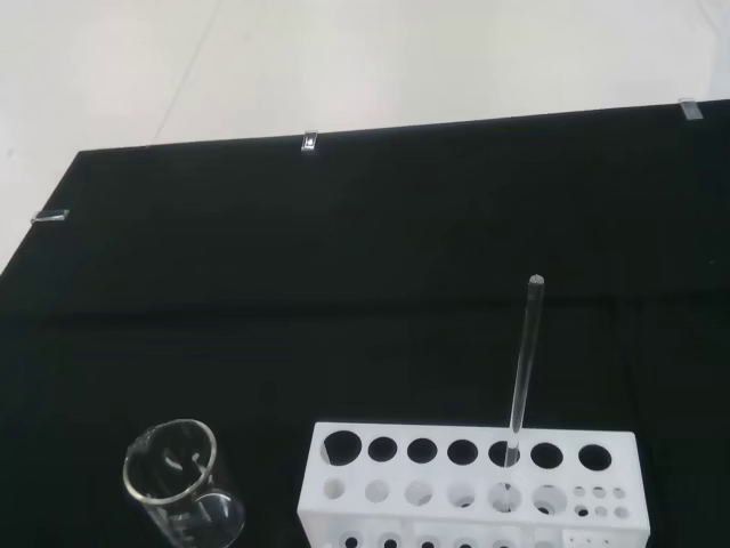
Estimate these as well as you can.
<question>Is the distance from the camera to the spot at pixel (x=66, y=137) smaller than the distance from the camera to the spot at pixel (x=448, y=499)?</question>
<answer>No</answer>
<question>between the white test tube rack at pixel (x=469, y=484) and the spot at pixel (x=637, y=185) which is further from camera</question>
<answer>The spot at pixel (x=637, y=185)</answer>
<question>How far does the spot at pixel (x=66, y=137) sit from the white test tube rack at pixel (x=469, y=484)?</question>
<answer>About 34.3 in</answer>
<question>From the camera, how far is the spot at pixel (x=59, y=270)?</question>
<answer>About 32.9 in</answer>
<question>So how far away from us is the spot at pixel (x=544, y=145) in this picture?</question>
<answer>About 35.0 in</answer>
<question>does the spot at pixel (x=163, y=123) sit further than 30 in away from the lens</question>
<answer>Yes</answer>
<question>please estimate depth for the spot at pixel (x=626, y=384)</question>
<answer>About 24.2 in</answer>
